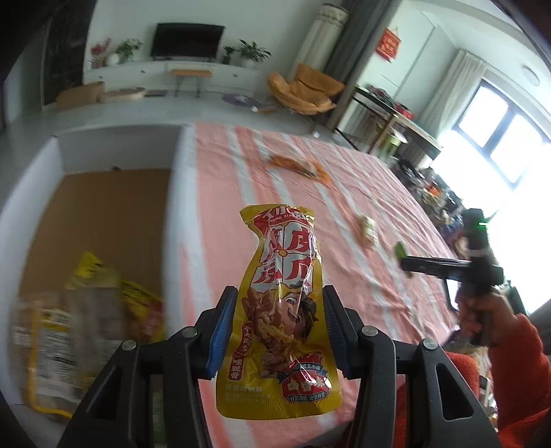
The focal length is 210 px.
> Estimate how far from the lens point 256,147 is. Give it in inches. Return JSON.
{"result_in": 20.8}
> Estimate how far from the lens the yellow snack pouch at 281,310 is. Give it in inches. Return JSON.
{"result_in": 3.9}
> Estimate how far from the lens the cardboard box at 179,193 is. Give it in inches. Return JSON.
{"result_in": 8.7}
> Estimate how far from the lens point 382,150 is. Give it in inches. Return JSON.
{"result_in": 77.3}
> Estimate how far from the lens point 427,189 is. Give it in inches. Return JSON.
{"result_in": 39.6}
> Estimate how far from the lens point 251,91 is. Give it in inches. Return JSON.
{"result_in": 91.0}
